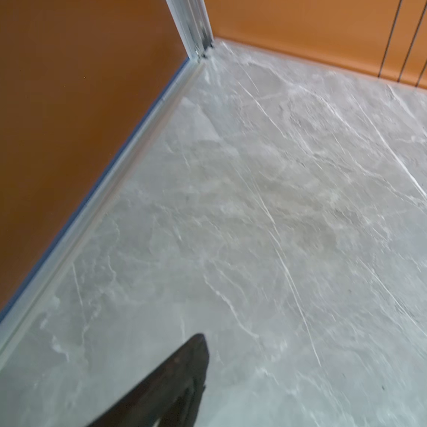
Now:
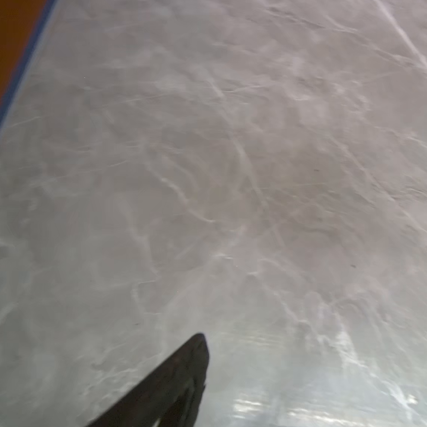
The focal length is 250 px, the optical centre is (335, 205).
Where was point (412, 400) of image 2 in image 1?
out of view
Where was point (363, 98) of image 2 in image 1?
[386, 230]
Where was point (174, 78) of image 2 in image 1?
[236, 204]
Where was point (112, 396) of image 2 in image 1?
out of view
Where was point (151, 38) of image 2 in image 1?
[220, 171]
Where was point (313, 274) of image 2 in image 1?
[346, 396]
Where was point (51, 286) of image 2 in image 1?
[98, 399]
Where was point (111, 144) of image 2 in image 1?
[176, 257]
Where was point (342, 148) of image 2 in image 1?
[370, 272]
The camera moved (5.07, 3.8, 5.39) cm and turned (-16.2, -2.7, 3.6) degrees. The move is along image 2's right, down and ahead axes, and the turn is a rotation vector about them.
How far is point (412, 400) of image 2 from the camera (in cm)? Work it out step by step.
In image 1: out of view, so can't triangulate
Depth by eye ≈ 20.3 cm
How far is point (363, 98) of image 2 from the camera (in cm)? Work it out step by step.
In image 1: (386, 230)
Lens distortion: small, but non-square pixels can throw off triangulation
Depth by eye ≈ 25.8 cm
